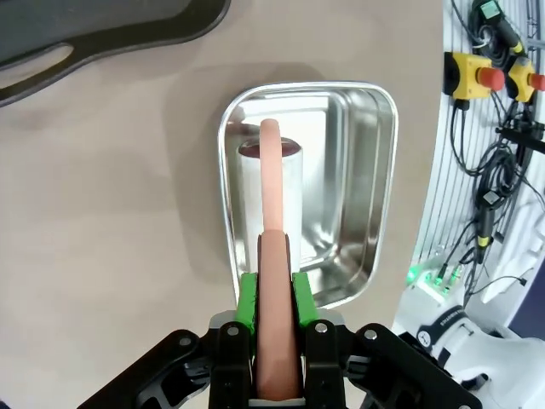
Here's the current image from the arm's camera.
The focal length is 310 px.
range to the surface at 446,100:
47.0 cm
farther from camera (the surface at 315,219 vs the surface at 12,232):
the surface at 315,219
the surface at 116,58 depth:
17.0 cm
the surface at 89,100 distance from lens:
17.5 cm
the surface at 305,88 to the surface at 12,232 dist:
24.6 cm
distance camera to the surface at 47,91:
16.0 cm
